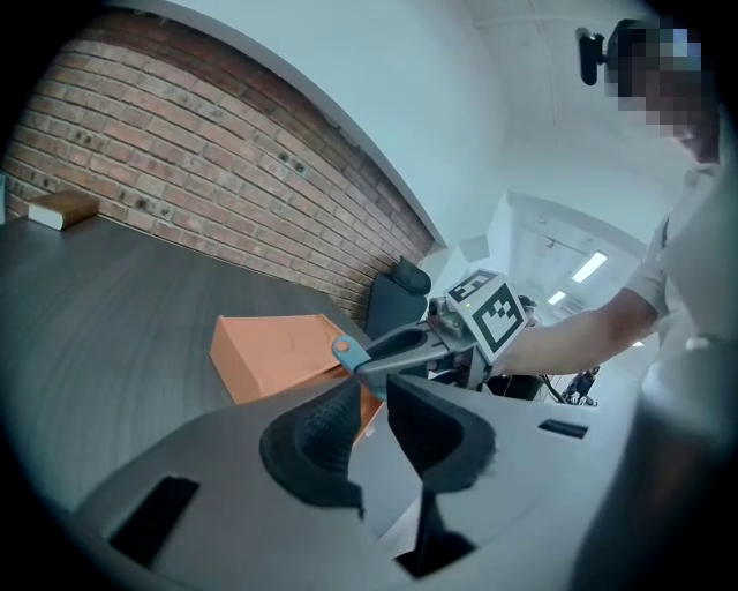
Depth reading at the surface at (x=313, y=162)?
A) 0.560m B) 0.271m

A

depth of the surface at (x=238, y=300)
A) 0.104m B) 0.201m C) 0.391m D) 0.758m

C

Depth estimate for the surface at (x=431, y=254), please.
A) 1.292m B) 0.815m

A

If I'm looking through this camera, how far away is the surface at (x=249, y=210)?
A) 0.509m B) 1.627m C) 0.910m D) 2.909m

A

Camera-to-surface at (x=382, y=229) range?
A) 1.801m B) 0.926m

B

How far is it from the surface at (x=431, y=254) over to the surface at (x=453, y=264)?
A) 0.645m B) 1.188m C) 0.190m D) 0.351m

C

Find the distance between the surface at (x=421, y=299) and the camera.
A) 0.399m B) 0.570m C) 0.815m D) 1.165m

D

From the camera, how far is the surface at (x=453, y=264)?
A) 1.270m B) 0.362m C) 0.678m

A

